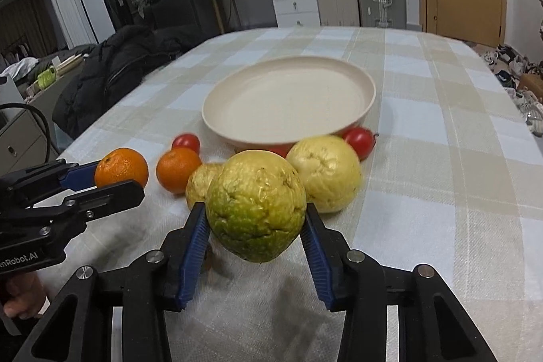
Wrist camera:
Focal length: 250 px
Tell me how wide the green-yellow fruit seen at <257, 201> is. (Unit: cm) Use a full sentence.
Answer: The green-yellow fruit seen at <257, 201> measures 4.7 cm across.
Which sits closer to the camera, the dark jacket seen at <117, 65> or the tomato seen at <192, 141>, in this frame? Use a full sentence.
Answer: Of the tomato seen at <192, 141> and the dark jacket seen at <117, 65>, the one nearer the lens is the tomato.
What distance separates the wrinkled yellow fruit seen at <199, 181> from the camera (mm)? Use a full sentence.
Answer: The camera sees the wrinkled yellow fruit seen at <199, 181> at a depth of 176 mm.
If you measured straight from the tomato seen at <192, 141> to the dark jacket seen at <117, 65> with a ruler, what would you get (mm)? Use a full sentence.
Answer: From the tomato seen at <192, 141> to the dark jacket seen at <117, 65> it is 786 mm.
